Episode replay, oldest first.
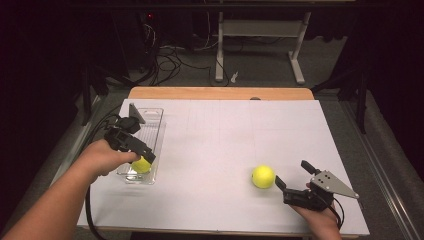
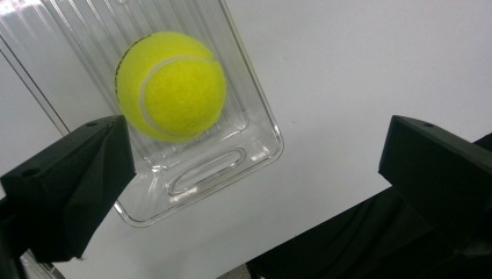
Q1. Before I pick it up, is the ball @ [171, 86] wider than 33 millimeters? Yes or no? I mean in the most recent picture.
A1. Yes

